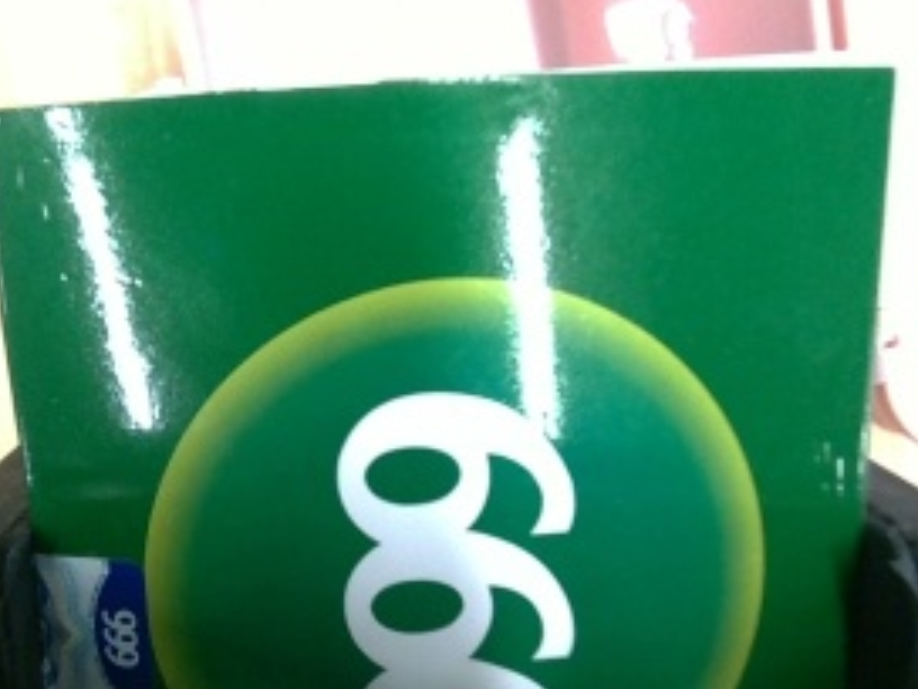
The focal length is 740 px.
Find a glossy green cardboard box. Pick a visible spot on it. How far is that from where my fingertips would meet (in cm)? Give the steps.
Where the fingertips would meet: at (411, 437), depth ≈ 11.2 cm
Glossy green cardboard box: at (440, 325), depth ≈ 6.4 cm
Ahead = object depth - fingertip depth = 6.4 - 11.2 = -4.8 cm
Right of the fingertips ≈ -0.1 cm
Down from the fingertips ≈ -1.2 cm
Distance = √(ahead² + right² + down²) = √((-4.8)² + (-0.1)² + (-1.2)²) = 4.9 cm
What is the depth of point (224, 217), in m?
0.063
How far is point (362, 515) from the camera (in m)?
0.067
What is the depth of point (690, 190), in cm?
6.1
